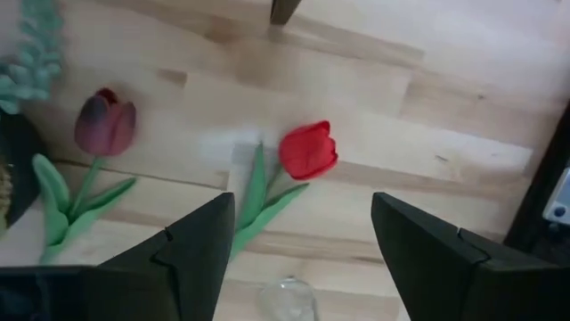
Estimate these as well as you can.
Suppose a robot must pull the stem at column 95, row 164, not push it, so it ends up further off-centre in the image. Which side of the stem at column 95, row 164 should the gripper hold, right or left? left
Drawing a vertical line through the stem at column 95, row 164, how many of the red tulip at column 307, row 152 and the stem at column 95, row 164 lie strictly to its right in the picture: one or none? one
